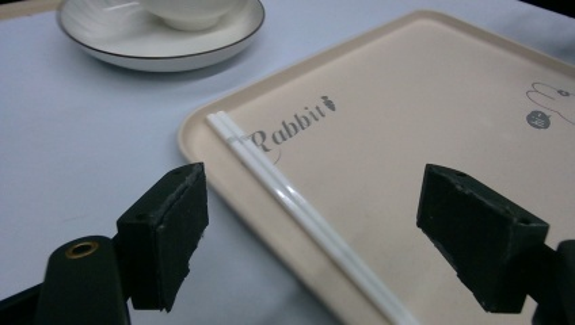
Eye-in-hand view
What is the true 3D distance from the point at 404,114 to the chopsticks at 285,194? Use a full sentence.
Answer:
A straight line from the point at 404,114 to the chopsticks at 285,194 would be 137 mm long.
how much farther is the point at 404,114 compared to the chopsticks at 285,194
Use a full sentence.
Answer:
The depth of the point at 404,114 exceeds that of the chopsticks at 285,194 by 65 mm.
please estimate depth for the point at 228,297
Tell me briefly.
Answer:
The point at 228,297 is at a depth of 150 mm.
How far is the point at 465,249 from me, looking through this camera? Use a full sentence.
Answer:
From the look of it, the point at 465,249 is 78 mm from the camera.
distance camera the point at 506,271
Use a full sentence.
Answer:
The photo places the point at 506,271 at a depth of 67 mm.
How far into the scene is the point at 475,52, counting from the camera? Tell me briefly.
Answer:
The depth of the point at 475,52 is 344 mm.
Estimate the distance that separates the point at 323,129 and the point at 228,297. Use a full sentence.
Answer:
The point at 323,129 and the point at 228,297 are 140 mm apart.
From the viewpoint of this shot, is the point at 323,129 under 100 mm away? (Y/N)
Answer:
N
